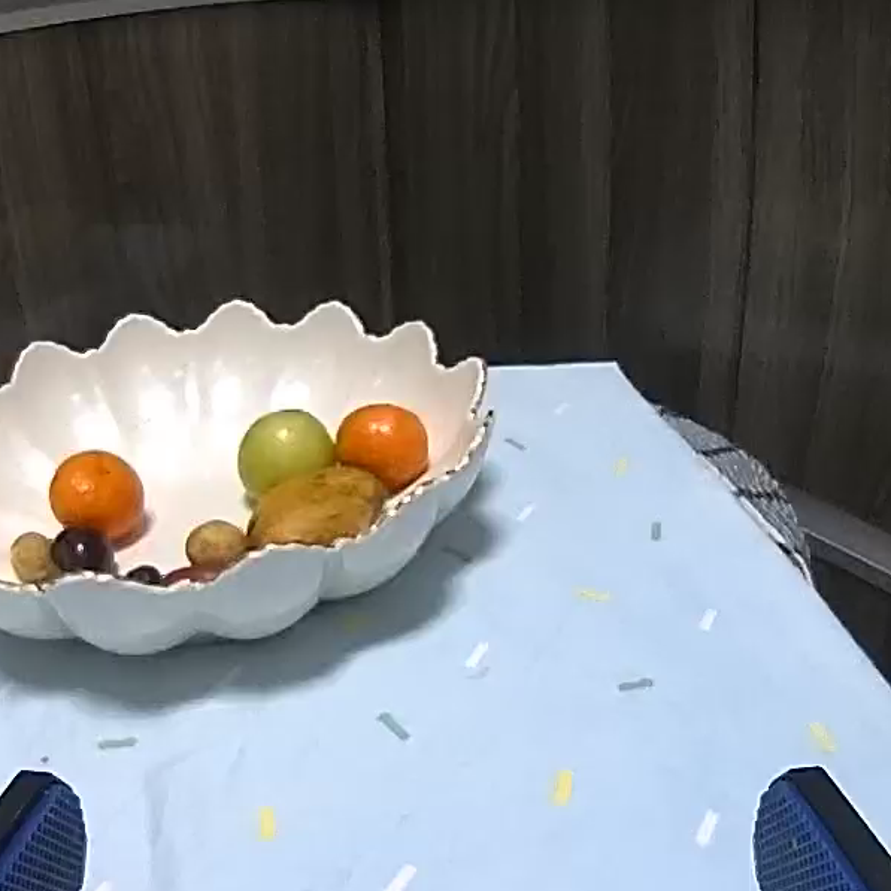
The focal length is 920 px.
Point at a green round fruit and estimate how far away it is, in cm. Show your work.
Position in the image: (284, 445)
Endpoints: (238, 466), (324, 427)
Size in the image = sqrt((324 - 238)^2 + (466 - 427)^2) = 94 px
Real size ≈ 4.5 cm
Depth = focal length * real size / size in the image = 920 * 4.5 / 94 = 44.0 cm
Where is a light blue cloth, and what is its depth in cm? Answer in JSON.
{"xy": [417, 802], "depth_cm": 28.9}
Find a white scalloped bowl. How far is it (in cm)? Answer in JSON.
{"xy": [167, 399], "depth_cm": 51.4}
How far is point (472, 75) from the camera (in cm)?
64.1
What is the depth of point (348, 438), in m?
0.428
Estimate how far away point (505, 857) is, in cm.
26.7
